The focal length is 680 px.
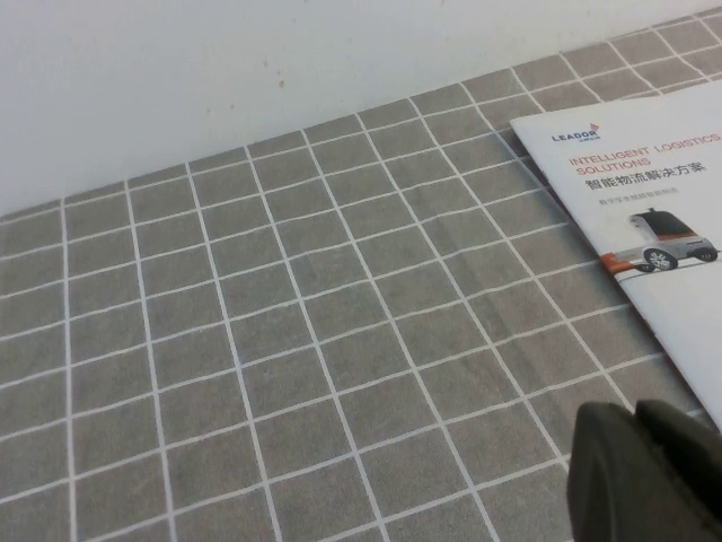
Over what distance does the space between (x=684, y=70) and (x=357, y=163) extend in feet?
1.027

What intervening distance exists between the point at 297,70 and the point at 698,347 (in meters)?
0.375

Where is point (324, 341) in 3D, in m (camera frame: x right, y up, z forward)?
(-0.021, -0.039, 0.437)

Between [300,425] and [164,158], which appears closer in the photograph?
[300,425]

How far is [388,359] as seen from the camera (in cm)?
42.2

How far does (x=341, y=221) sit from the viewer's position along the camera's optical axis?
521 mm

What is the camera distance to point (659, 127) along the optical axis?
1.837ft

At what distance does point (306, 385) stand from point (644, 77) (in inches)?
17.02

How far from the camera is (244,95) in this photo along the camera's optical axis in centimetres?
57.4

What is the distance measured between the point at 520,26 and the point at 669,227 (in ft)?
0.863

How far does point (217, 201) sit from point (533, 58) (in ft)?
1.111

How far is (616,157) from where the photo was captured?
0.537 meters

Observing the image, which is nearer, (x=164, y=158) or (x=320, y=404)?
(x=320, y=404)

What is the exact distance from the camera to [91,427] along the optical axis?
40.5cm

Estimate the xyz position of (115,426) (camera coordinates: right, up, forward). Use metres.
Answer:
(-0.142, -0.086, 0.405)

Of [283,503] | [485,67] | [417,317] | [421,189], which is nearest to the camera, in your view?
[283,503]

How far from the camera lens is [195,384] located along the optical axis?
422 mm

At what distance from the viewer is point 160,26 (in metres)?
0.509

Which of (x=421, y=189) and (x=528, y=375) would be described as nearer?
(x=528, y=375)

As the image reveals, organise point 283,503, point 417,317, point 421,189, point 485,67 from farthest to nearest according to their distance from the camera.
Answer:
point 485,67 > point 421,189 > point 417,317 > point 283,503

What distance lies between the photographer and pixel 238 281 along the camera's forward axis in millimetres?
483

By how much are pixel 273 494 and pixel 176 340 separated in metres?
0.134

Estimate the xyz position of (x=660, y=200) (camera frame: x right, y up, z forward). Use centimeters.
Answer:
(21.9, 5.8, 49.5)
